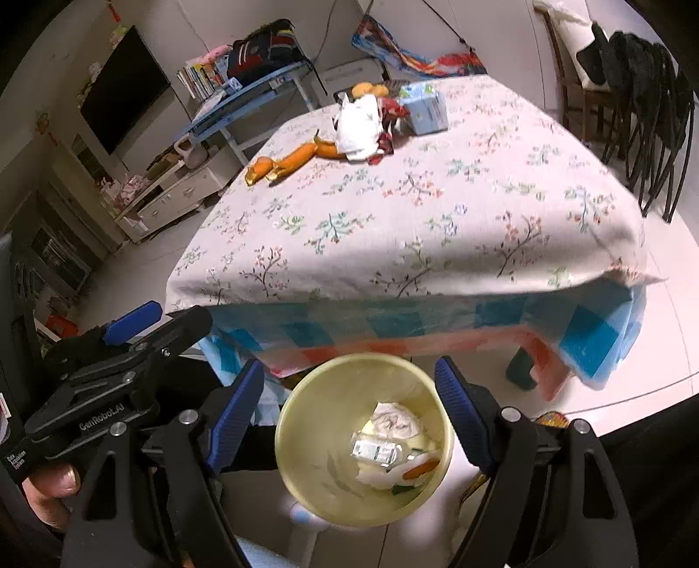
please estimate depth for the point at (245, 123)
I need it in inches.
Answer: About 54.8in.
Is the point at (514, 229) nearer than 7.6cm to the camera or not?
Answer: No.
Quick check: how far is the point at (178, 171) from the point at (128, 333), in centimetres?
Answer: About 187.0cm.
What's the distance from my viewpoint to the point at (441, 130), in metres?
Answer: About 0.262m.
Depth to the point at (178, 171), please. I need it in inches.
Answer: About 57.0in.
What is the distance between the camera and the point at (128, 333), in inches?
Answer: About 6.1in.
